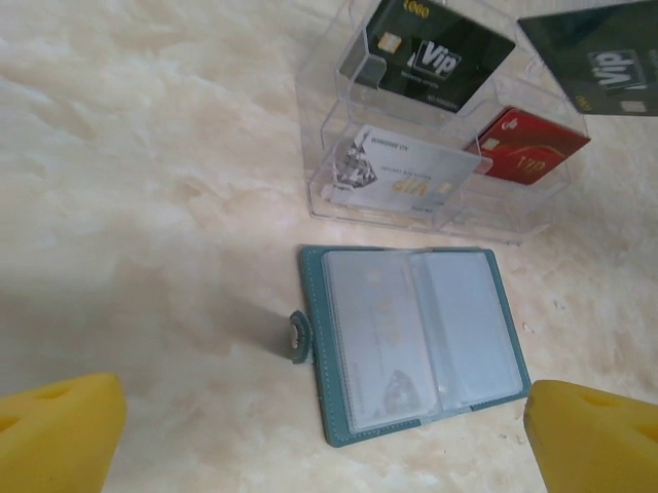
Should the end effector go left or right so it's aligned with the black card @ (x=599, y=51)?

Right, as far as I can tell.

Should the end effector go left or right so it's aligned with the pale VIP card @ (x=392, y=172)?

Right, as far as I can tell.

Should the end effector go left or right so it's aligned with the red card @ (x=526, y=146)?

Right, as far as I can tell.

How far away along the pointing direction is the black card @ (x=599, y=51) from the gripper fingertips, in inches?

It's 4.1 inches.

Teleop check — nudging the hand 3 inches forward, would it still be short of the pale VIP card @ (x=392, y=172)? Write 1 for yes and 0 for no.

1

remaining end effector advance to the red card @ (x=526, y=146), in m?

Roughly 0.211 metres.

